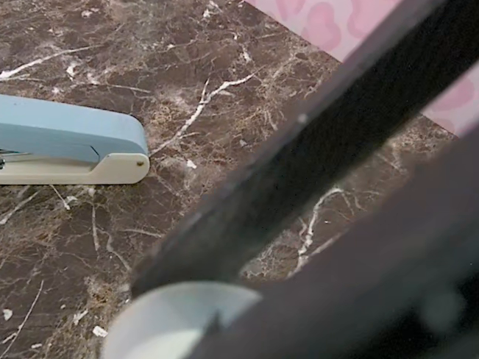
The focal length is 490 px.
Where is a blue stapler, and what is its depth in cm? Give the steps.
Location: (54, 140)
Edges: (58, 102), (58, 184)
Span in pixels = 184 − 102 = 82 px
True span ≈ 6.6 cm
Distance from the camera = focal length × true span / span in pixels = 490 × 6.6 / 82 = 39.4 cm
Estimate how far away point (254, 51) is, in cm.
62.3
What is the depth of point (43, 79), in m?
0.517
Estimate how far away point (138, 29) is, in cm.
60.4
